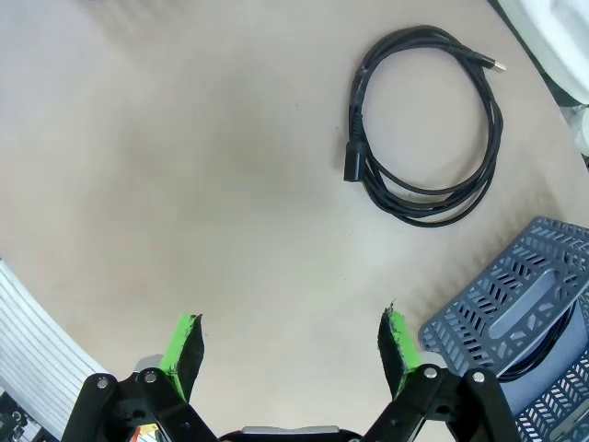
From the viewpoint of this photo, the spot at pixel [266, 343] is 0.33 m away.
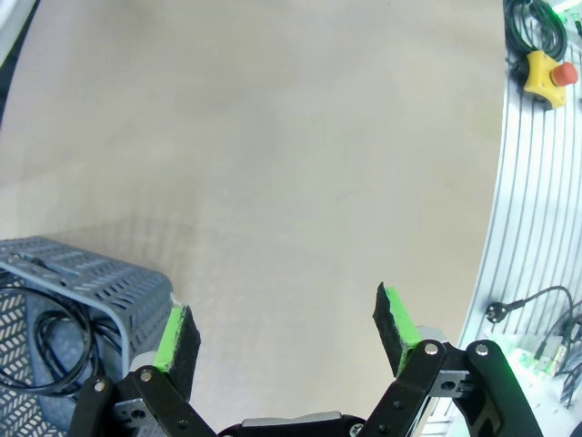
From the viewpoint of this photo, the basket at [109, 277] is 0.25 m away.
